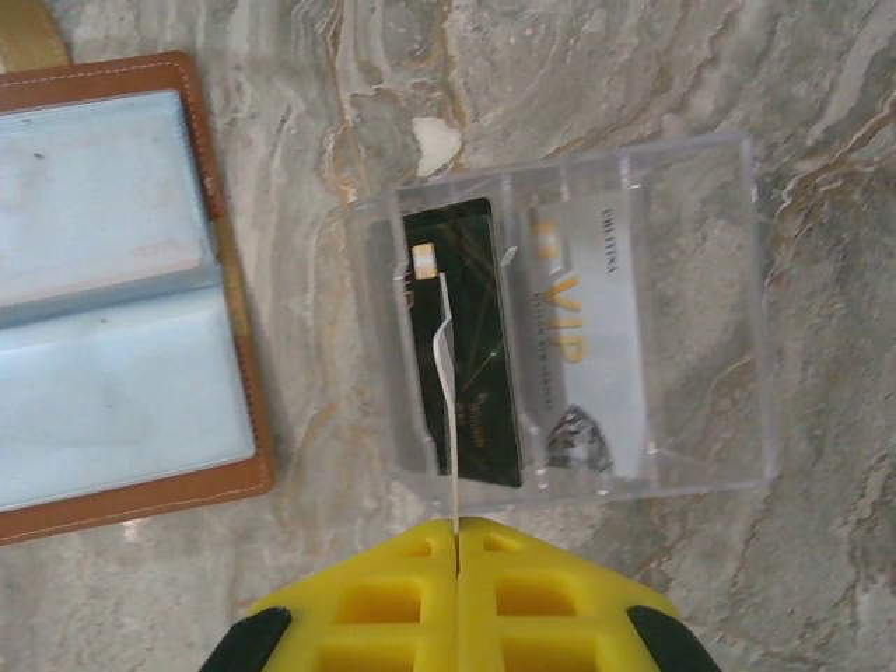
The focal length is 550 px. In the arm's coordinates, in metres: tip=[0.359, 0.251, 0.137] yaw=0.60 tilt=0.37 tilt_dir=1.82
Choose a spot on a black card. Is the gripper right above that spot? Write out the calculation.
Black card: pixel (462, 350)
Spot straight below the gripper: (419, 424)
Offset right in the picture ~ 0.014 m
Offset up in the picture ~ 0.023 m
Picture right, in the arm's axes = (cos(yaw), sin(yaw)) = (cos(0.60), sin(0.60)) = (0.825, 0.565)
Picture up, in the arm's axes = (-sin(yaw), cos(yaw)) = (-0.565, 0.825)
Move = offset right * picture right + offset up * picture up = 0.014 * (0.825, 0.565) + 0.023 * (-0.565, 0.825) = (-0.001, 0.027) m
New position = tip + move = (0.359, 0.251) + (-0.001, 0.027) = (0.358, 0.278) m
Length of the move = sqrt((-0.001)**2 + 0.027**2) = 0.027 m
Lined up (within 0.02 m)? 0.027 >= 0.02, so no
